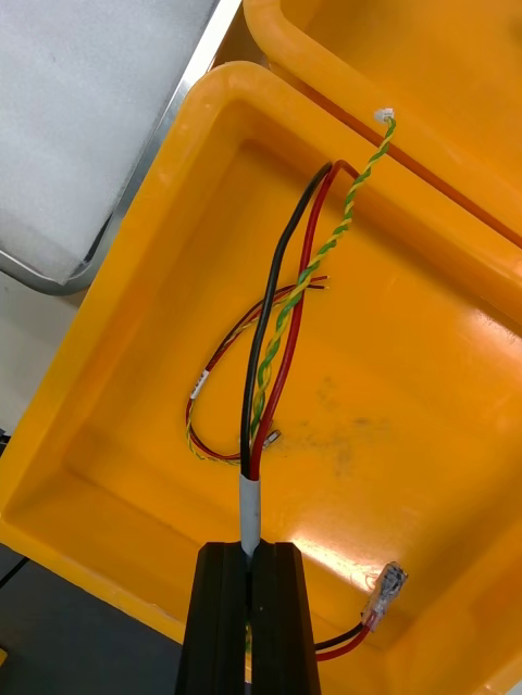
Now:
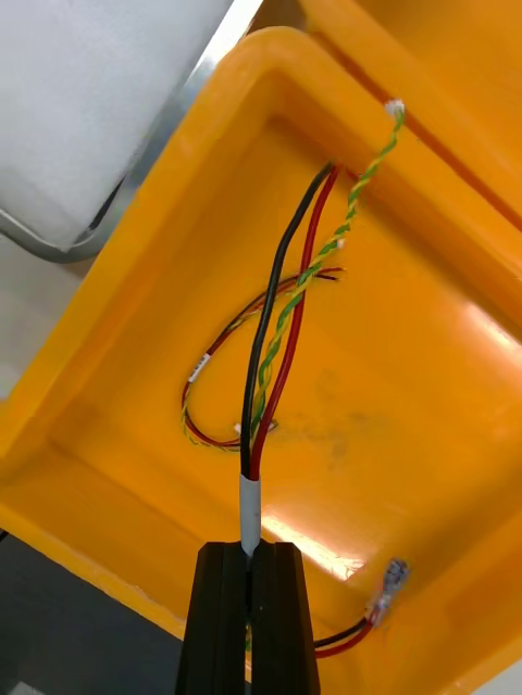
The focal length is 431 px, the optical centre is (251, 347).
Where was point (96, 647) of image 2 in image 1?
[132, 684]
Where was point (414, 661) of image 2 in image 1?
[442, 667]
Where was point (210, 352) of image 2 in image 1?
[208, 368]
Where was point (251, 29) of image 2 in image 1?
[218, 65]
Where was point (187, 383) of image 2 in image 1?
[190, 401]
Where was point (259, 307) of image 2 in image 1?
[252, 320]
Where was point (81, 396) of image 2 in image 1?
[90, 422]
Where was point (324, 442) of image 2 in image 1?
[328, 448]
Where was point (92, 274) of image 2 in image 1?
[87, 302]
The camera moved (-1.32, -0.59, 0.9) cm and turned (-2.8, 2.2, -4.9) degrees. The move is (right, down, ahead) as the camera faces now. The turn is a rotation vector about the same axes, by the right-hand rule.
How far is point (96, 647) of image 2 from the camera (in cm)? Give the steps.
In image 1: (132, 684)
Lens distortion: too large to triangulate
Estimated depth ~ 142.1 cm
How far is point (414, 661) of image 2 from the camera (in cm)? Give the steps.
In image 1: (442, 667)
Lens distortion: too large to triangulate
Estimated depth ~ 29.9 cm
